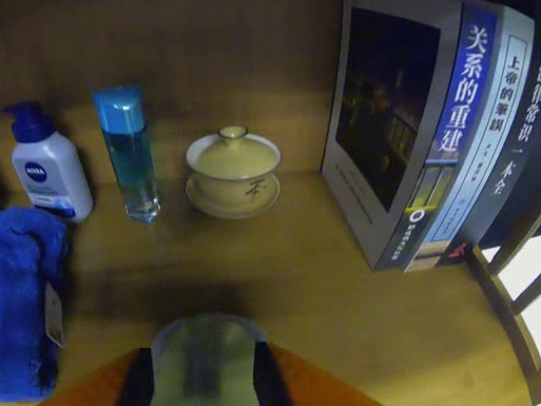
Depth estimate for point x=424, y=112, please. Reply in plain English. Roughly 19.6cm.
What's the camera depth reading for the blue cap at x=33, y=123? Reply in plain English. Looks like 22.1cm.
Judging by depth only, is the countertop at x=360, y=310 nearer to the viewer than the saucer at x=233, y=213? yes
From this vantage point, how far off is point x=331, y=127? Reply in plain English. The camera is 35.0cm from point x=331, y=127.
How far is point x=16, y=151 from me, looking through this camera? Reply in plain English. Roughly 23.2cm.
